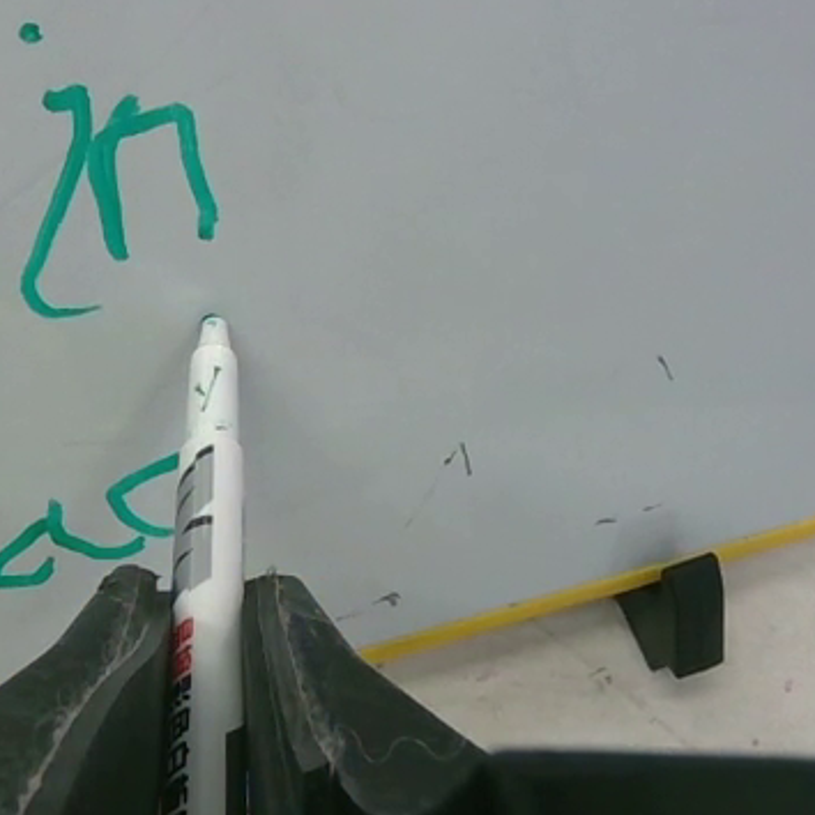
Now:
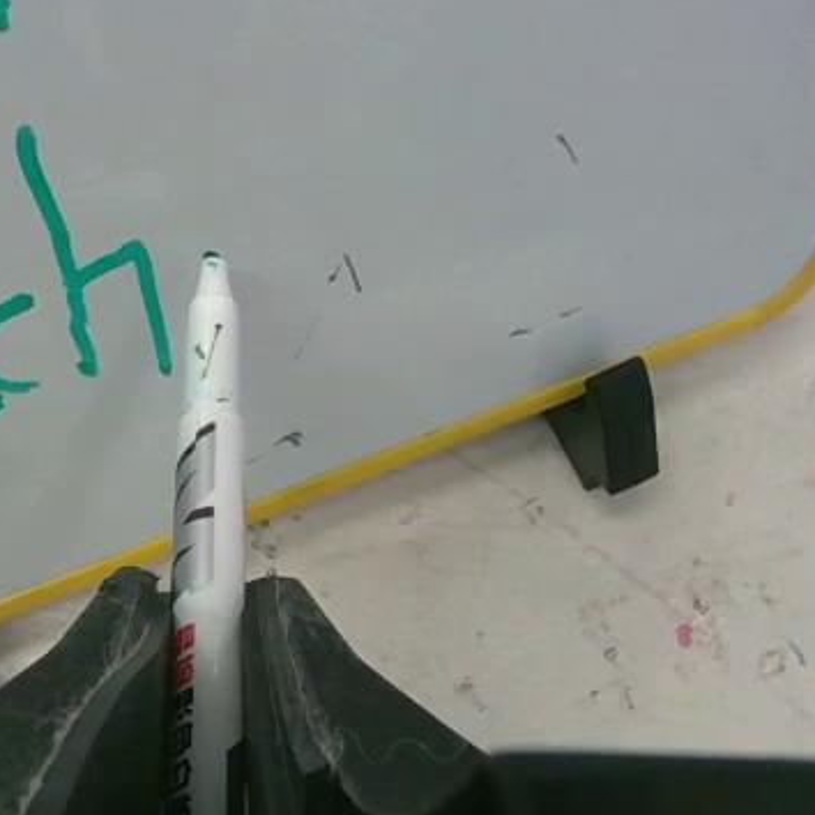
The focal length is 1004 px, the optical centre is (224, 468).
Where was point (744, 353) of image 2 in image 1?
[804, 548]
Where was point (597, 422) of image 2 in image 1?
[670, 606]
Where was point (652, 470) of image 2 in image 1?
[717, 656]
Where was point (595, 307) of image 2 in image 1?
[677, 501]
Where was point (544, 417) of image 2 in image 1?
[618, 600]
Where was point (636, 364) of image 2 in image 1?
[709, 560]
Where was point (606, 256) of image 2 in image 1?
[692, 459]
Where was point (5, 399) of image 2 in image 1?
[147, 541]
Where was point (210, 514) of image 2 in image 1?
moved
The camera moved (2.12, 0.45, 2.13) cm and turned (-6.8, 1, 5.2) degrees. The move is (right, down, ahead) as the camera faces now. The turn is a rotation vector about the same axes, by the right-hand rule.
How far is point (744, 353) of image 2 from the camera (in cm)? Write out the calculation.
Match in image 1: (804, 548)
Lens distortion: small
Without the rotation = (804, 548) rotated by (6.8, -1, -5.2) degrees = (781, 377)
Shift in x = 781 - 744 = 37 px
Pixels from centre = 781 - 224 = 557 px
Depth = (focal length * move right - pixels from centre * move ahead) / shift = (1004 * 2.12 - 557 * 2.13) / 37 = (2128.48 - 1186.41) / 37 = 942.07 / 37 = 25.5 cm
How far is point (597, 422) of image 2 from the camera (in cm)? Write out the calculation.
Match in image 1: (670, 606)
Lens distortion: small
Without the rotation = (670, 606) rotated by (6.8, -1, -5.2) degrees = (651, 446)
Shift in x = 651 - 597 = 54 px
Pixels from centre = 651 - 224 = 427 px
Depth = (focal length * move right - pixels from centre * move ahead) / shift = (1004 * 2.12 - 427 * 2.13) / 54 = (2128.48 - 909.51) / 54 = 1218.97 / 54 = 22.6 cm
